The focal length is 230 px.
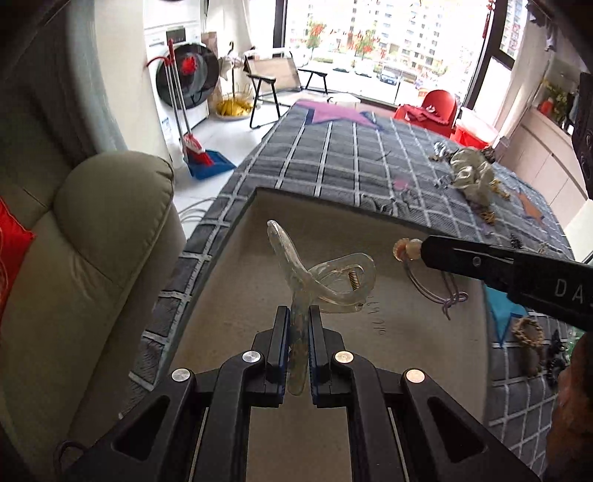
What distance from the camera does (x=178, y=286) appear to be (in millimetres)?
169

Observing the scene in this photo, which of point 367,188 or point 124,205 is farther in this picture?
point 124,205

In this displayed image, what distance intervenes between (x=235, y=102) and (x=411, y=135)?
173.3cm

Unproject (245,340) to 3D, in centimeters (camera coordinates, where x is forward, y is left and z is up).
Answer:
(14.3, 3.6, -5.8)

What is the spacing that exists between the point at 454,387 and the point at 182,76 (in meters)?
1.76

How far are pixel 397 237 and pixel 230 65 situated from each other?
1.74 metres

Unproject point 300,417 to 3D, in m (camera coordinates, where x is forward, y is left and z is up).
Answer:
(0.117, -0.001, -0.102)

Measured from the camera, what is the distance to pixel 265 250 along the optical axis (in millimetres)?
184

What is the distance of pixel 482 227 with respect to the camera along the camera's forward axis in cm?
23.5

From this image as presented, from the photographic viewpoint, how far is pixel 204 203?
1.01m

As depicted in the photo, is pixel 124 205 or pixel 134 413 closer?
pixel 134 413

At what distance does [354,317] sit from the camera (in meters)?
0.16

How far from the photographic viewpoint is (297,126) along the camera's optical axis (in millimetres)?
336

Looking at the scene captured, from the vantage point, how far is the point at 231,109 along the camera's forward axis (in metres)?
1.56

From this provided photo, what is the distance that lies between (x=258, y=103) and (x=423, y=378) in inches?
64.55

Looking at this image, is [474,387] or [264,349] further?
[474,387]

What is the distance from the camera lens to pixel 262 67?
44.02 inches
